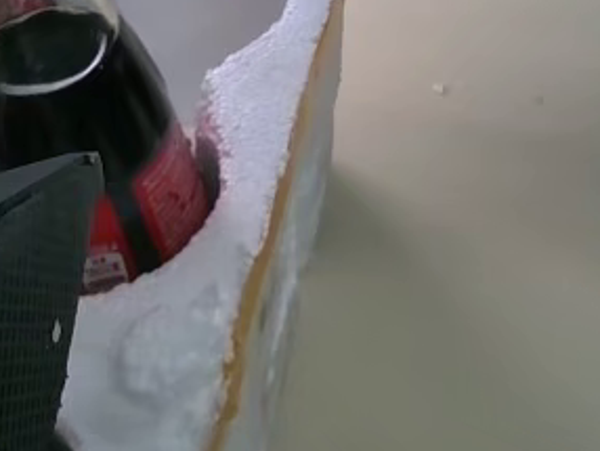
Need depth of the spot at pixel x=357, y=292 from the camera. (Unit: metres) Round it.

about 0.28 m

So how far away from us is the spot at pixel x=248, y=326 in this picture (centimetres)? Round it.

about 17 cm

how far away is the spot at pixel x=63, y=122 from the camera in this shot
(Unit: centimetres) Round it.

about 17 cm

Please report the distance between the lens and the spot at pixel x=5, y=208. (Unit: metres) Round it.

about 0.08 m

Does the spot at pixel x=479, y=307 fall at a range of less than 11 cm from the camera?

no

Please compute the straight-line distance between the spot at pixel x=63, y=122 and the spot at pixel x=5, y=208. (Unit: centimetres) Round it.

about 10 cm

